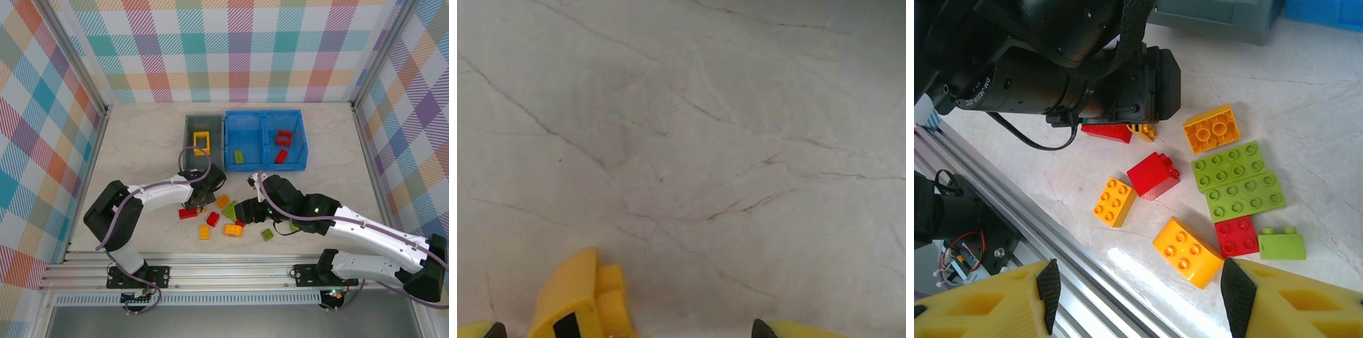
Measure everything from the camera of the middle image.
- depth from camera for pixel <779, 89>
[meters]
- 0.112 m.
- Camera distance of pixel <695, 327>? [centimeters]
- 11.5 cm.
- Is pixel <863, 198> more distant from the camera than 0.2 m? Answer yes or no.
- No.
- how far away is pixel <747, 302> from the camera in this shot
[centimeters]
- 11.6 cm.
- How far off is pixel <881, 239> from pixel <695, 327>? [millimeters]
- 50 mm.
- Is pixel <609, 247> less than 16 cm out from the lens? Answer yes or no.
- Yes.
